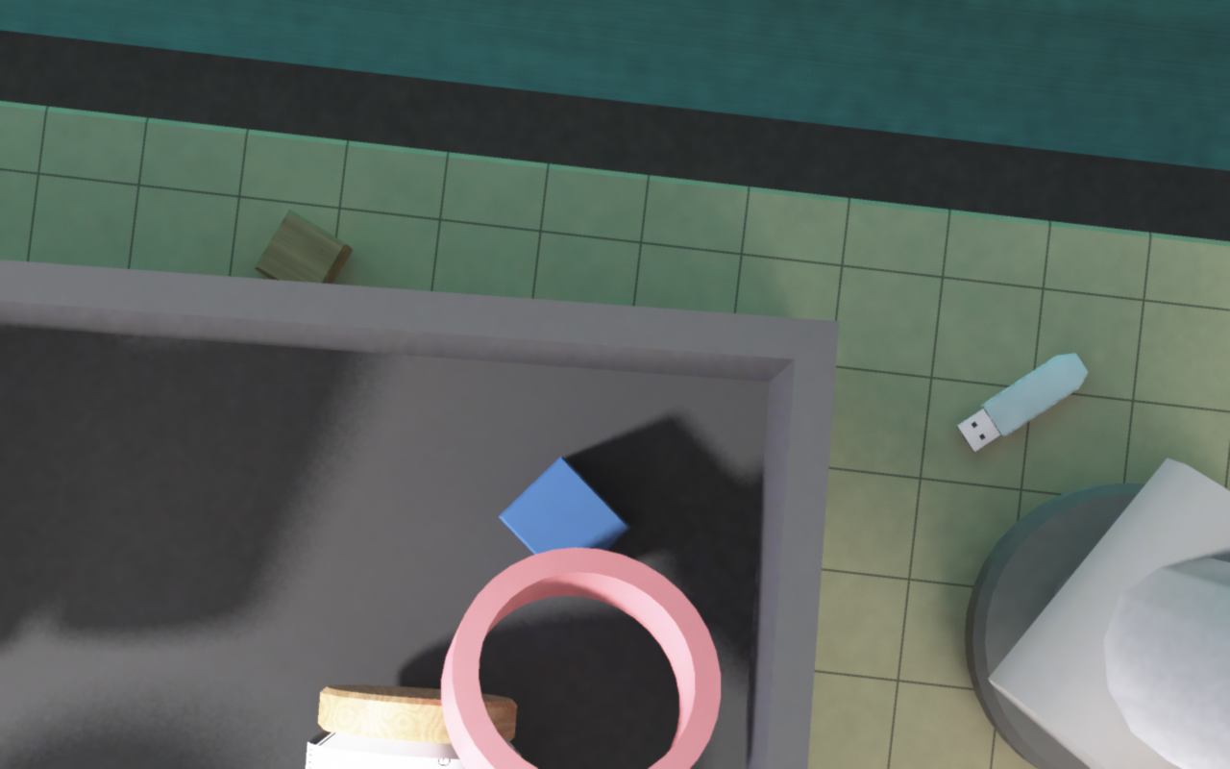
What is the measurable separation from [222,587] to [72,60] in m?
0.732

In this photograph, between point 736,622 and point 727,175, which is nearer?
point 736,622

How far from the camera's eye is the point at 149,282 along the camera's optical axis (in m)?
1.028

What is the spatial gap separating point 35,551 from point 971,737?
0.353 metres

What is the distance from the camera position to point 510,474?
119.2 cm

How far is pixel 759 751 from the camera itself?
107.0 cm

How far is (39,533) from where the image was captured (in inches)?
46.90

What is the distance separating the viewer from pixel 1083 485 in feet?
3.924

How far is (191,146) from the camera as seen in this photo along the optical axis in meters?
1.201

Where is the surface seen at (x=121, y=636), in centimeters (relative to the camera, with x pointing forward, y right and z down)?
(119.0, -18.2, 9.3)

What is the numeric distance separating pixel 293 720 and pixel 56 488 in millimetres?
123

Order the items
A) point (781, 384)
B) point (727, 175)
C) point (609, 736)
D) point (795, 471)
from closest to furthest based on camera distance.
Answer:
point (795, 471), point (781, 384), point (609, 736), point (727, 175)

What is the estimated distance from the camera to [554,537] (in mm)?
1155

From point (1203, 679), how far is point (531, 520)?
322mm

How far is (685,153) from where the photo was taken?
1851mm

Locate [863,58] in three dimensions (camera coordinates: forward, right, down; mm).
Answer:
(1587, 122, -161)

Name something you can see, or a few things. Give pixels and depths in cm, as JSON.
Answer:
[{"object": "cube", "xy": [303, 253], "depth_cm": 117.4}, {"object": "block", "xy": [563, 513], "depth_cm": 115.5}]

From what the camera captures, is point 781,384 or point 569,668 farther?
point 569,668
